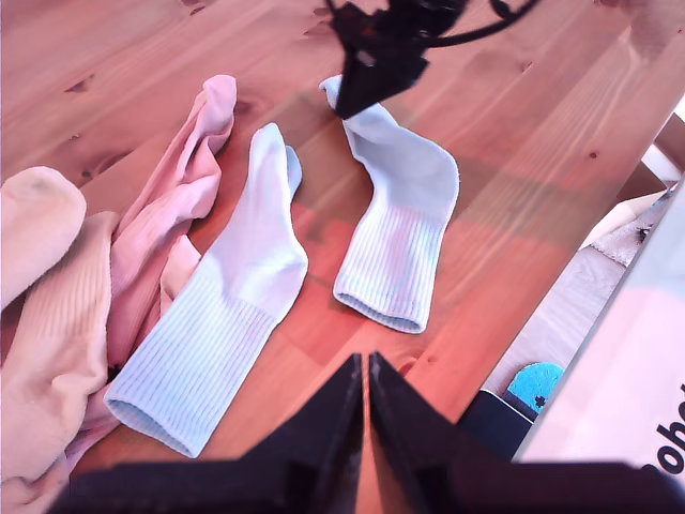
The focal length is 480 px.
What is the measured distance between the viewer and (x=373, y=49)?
27.1 cm

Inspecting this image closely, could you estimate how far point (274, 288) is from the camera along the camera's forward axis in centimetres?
33.2

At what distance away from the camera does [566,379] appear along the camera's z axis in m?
0.318

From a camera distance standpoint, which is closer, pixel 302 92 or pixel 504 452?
pixel 504 452

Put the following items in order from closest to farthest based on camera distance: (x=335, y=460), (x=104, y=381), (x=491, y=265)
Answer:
(x=335, y=460) < (x=104, y=381) < (x=491, y=265)

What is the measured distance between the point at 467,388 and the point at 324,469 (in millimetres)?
260

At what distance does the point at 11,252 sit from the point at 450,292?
11.32 inches

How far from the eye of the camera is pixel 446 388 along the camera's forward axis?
1.047 feet

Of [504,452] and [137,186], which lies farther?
[137,186]

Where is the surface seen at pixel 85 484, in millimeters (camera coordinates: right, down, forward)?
(-30, 25, 56)

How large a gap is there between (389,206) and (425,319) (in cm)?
9.5

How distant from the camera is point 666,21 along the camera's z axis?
52.1 centimetres

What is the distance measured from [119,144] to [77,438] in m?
0.230

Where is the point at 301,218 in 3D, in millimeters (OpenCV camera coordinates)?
(-37, -34, 372)

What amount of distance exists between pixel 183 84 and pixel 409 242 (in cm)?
24.7

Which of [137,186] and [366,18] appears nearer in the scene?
[366,18]

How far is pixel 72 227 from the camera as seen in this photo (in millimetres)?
314

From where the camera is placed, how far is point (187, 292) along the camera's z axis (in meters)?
0.316

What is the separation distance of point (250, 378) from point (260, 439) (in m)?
0.038

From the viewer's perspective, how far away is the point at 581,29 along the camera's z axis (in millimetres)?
503

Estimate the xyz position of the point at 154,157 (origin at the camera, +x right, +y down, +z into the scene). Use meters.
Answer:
(-0.156, -0.084, 0.388)

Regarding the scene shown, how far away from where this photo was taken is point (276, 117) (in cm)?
41.8

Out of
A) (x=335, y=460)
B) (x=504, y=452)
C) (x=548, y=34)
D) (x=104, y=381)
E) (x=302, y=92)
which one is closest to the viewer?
(x=335, y=460)
